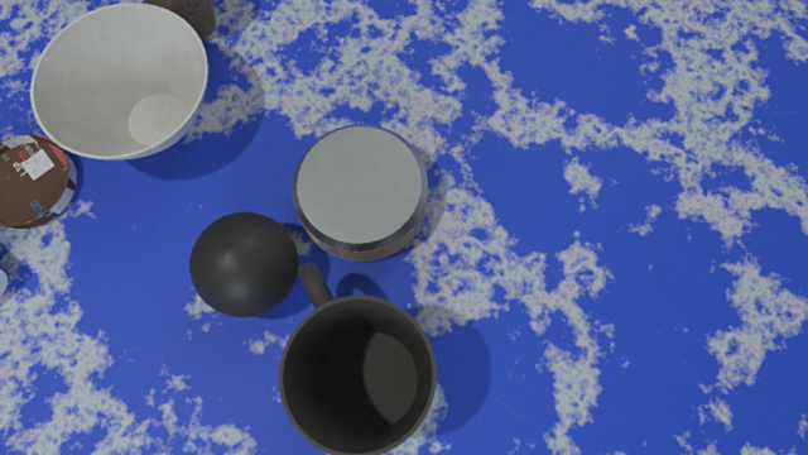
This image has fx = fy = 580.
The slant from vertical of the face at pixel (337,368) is 90 deg.
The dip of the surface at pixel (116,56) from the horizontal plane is 59 deg.
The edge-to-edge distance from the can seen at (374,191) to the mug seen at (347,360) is 1.9 centimetres.
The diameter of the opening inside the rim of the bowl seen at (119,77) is 10.5 centimetres.
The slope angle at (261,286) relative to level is 50 deg.
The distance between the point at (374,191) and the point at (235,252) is 9.1 centimetres.
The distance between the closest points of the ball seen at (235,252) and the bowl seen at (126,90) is 5.5 centimetres.
